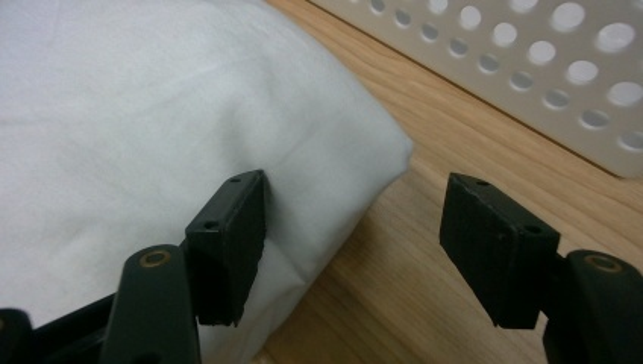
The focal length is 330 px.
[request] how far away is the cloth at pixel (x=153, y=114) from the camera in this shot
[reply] about 134 mm
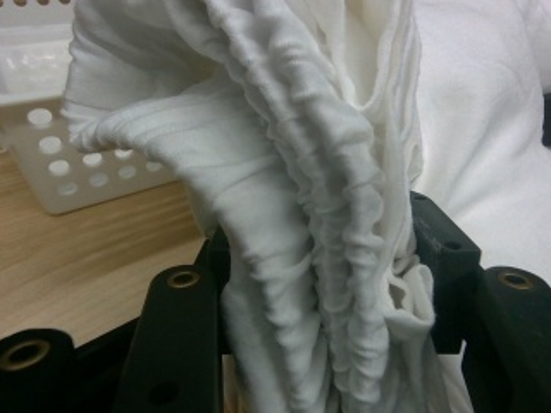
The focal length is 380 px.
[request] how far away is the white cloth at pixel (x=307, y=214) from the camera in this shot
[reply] about 81 mm
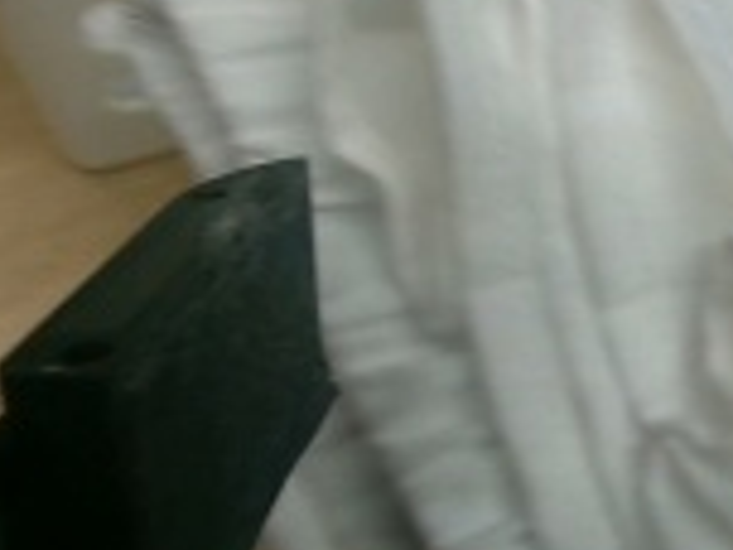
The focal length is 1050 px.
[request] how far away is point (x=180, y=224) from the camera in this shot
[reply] about 90 mm
